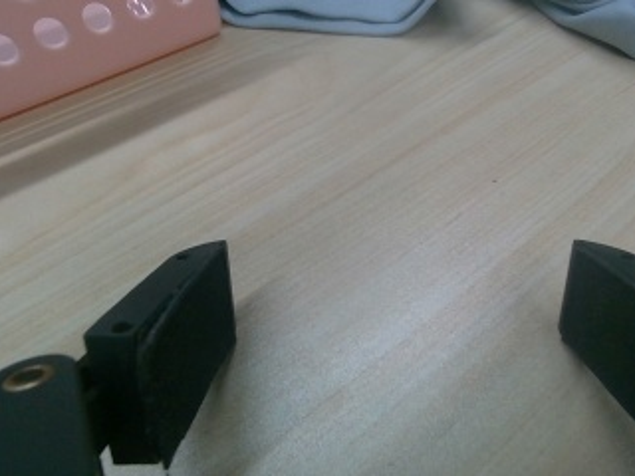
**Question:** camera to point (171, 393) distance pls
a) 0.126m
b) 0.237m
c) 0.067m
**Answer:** c) 0.067m

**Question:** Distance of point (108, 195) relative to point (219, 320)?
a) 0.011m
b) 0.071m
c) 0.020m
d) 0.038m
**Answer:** b) 0.071m

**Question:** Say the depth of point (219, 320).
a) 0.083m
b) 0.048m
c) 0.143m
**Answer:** a) 0.083m

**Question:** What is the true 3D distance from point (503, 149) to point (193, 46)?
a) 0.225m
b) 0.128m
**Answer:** b) 0.128m

